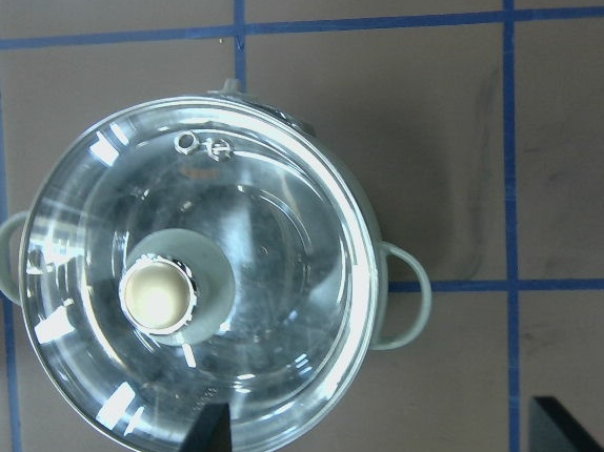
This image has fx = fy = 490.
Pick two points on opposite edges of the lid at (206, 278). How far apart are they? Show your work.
Actual span ≈ 24.1 cm
Edge pixels: (21, 278), (377, 278)
Span in pixels = 377 − 21 = 356 px
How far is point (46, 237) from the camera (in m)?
0.336
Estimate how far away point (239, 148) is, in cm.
34.2
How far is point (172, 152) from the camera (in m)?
0.347
